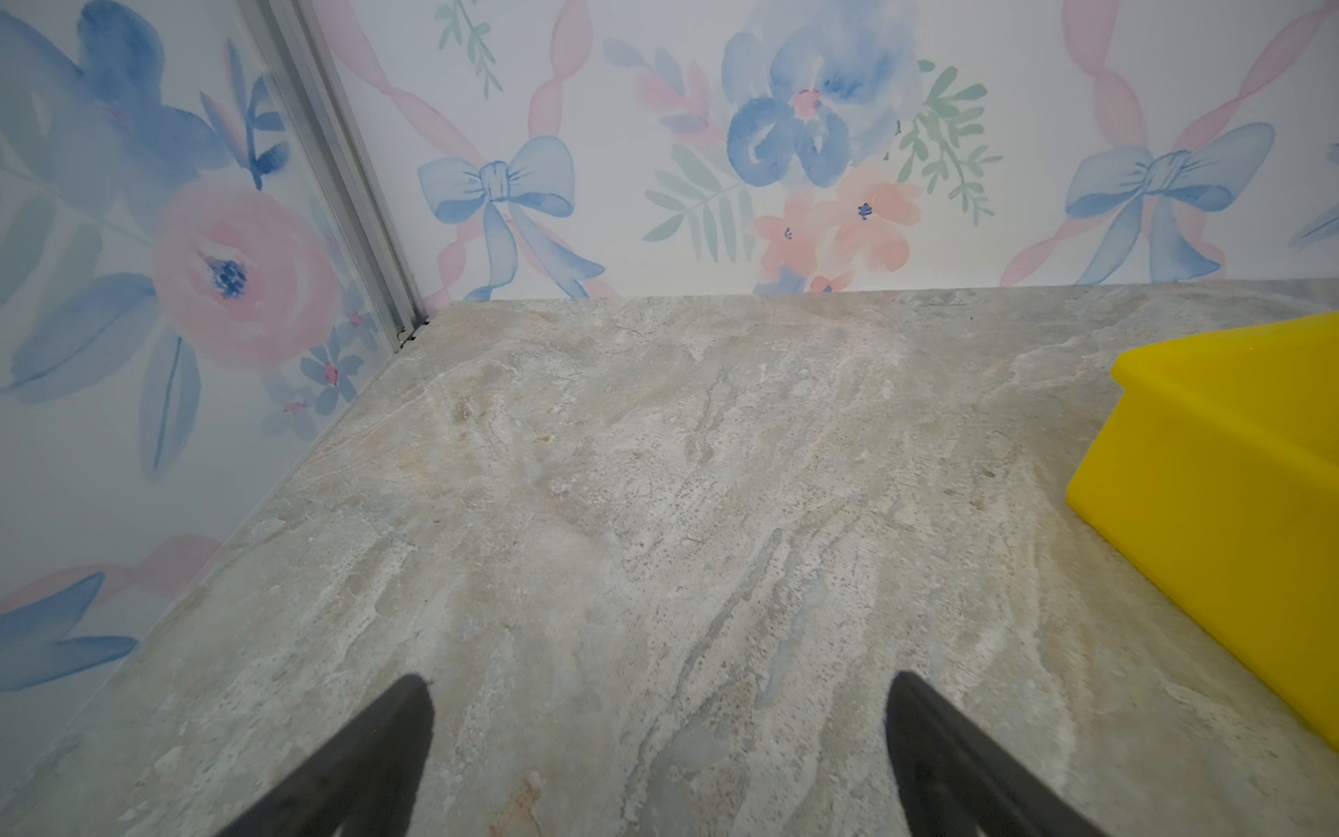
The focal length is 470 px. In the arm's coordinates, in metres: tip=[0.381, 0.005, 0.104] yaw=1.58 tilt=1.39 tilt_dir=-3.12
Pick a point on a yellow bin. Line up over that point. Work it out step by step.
Yellow bin: pixel (1206, 480)
Spot straight below the gripper: below the picture
Gap right in the picture ≈ 0.202 m
Gap up in the picture ≈ 0.079 m
Picture right, in the arm's axes = (cos(yaw), sin(yaw)) = (cos(1.58), sin(1.58)) = (-0.009, 1.000)
Picture up, in the arm's axes = (-sin(yaw), cos(yaw)) = (-1.000, -0.009)
Move = gap right · picture right + gap up · picture up = 0.202 · (-0.009, 1.000) + 0.079 · (-1.000, -0.009) = (-0.081, 0.201) m
Target = tip + move = (0.381, 0.005) + (-0.081, 0.201) = (0.300, 0.206) m
Distance to move = √((-0.081)² + 0.201²) = 0.217 m
Lined up to begin with (within 0.02 m)? 0.217 ≥ 0.02, so no
